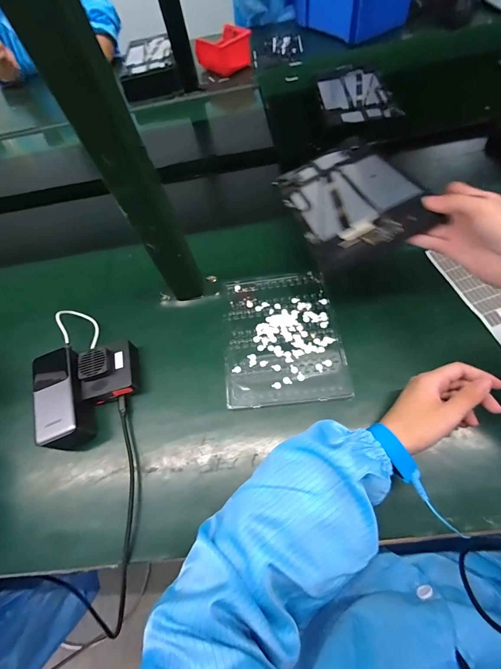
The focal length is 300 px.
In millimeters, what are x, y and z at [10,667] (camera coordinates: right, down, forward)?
(-454, 628, 569)

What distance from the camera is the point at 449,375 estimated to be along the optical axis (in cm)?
32.9

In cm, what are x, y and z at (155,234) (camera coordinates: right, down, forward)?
(-12.0, -12.6, 38.1)

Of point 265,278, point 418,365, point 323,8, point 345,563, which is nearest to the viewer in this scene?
point 345,563

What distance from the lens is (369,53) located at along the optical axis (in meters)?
0.758

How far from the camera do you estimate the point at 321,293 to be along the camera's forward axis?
471mm

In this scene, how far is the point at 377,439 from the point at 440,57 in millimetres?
1046

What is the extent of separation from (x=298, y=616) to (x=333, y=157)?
595 mm

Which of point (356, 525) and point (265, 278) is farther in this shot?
point (265, 278)

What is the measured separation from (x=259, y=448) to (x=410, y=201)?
0.347 metres

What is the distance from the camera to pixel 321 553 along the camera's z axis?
279 millimetres

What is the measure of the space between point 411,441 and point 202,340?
0.984 feet

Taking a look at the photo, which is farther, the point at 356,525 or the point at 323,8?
the point at 323,8

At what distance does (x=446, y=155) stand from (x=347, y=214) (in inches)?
19.50

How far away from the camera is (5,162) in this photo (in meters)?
1.139

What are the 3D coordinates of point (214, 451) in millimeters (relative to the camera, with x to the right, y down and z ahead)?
(-46, 150, 386)

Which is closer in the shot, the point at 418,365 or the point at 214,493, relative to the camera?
the point at 214,493

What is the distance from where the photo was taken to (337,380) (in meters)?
0.409

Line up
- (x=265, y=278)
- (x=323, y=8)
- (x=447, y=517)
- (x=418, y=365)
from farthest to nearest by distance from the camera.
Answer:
(x=323, y=8) > (x=265, y=278) > (x=418, y=365) > (x=447, y=517)

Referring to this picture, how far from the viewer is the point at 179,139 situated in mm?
936

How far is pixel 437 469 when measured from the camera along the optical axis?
342 millimetres

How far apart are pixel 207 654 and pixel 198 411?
0.775ft

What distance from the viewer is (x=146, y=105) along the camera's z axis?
87.5 centimetres
